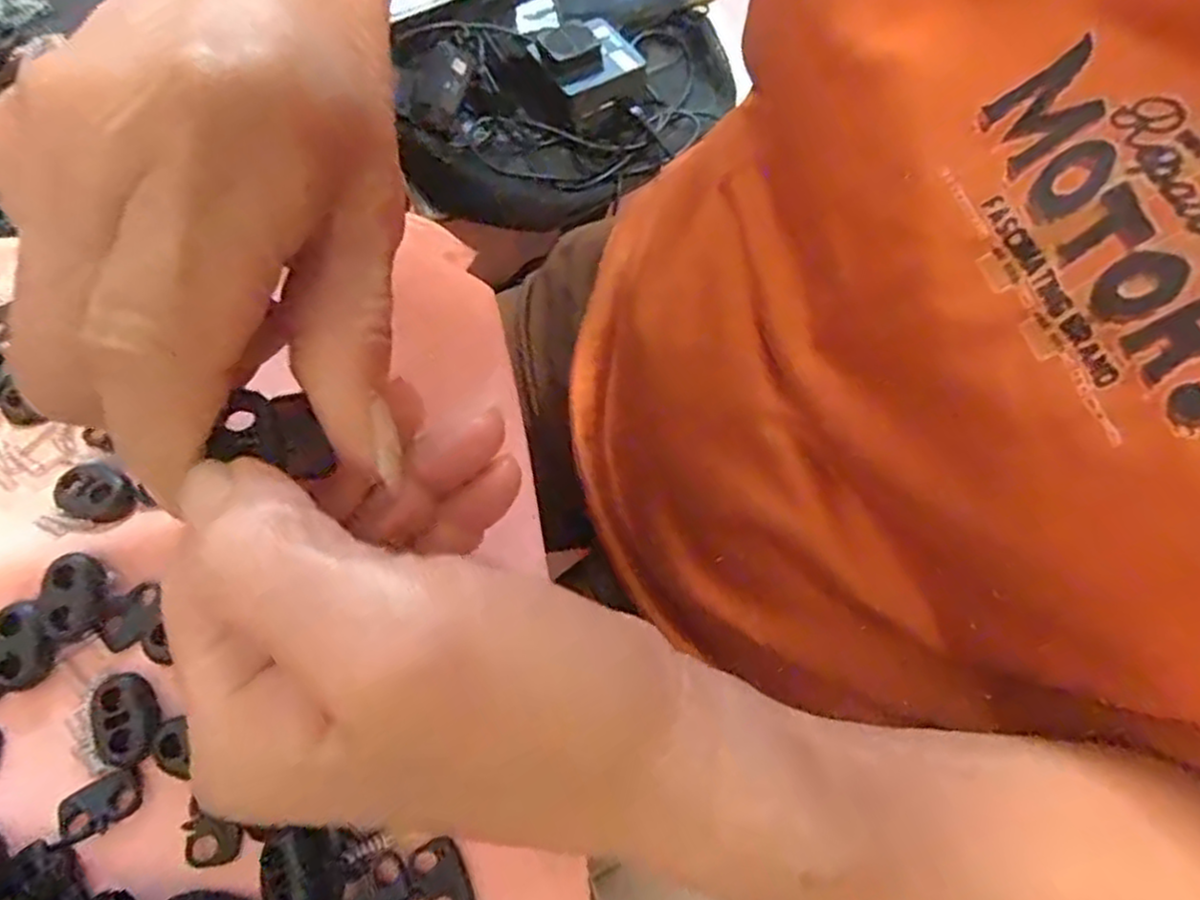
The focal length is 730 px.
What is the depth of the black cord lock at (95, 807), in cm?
17.3
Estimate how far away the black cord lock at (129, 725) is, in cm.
18.0
